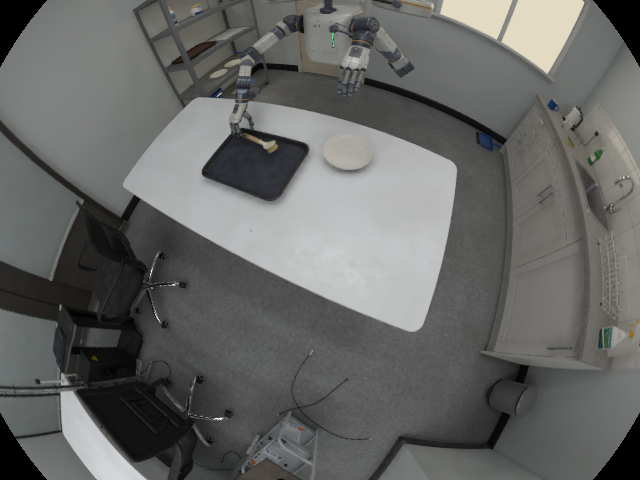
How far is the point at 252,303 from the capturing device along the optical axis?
1.376 metres

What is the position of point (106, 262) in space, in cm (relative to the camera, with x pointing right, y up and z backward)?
(-145.8, -15.4, -98.4)

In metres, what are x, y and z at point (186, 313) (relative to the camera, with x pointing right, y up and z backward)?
(-0.987, -0.544, -1.351)

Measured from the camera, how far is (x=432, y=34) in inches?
48.73

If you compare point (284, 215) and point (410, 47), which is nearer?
point (284, 215)

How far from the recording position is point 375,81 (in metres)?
2.073

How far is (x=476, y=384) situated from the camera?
1.088 metres

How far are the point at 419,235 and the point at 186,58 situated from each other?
6.768 feet

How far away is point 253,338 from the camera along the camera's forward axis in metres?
1.296

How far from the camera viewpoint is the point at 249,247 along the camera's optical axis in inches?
28.14

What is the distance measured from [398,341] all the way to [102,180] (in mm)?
2728

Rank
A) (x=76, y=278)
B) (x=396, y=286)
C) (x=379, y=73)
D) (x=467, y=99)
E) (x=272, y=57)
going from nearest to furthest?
(x=396, y=286) → (x=76, y=278) → (x=467, y=99) → (x=379, y=73) → (x=272, y=57)

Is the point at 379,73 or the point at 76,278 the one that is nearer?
the point at 76,278

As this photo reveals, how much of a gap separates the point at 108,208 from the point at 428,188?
8.239 ft

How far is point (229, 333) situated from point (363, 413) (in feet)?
3.439

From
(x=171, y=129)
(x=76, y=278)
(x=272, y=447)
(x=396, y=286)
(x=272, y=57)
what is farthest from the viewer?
(x=272, y=57)

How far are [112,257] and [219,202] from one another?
0.684 meters

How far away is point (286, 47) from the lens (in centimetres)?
200.5

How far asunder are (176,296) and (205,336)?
39.6 centimetres

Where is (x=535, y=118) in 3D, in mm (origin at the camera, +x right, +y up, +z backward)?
(2005, 1130, -1089)

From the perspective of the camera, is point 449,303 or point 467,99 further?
point 467,99

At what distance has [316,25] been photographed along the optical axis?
0.650m

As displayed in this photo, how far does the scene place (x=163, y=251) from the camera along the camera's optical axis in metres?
1.521
